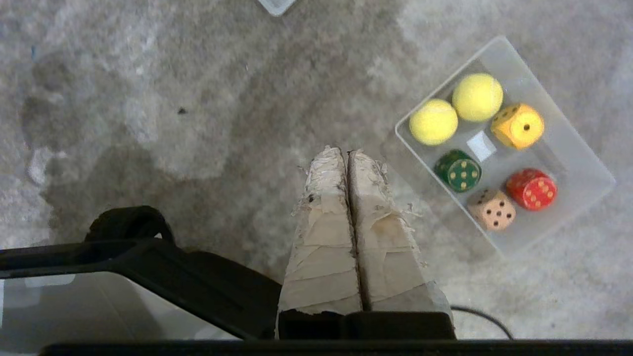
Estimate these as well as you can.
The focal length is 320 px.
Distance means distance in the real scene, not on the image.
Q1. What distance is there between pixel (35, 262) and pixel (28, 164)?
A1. 31.0 cm

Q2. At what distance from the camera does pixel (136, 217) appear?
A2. 49.7 cm from the camera.

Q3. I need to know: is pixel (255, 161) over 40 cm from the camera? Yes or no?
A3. Yes.

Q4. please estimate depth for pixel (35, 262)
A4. That's 33.8 cm.

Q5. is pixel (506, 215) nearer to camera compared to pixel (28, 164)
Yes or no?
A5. Yes.

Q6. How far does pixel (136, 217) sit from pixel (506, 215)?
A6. Roughly 56.7 cm in a straight line.

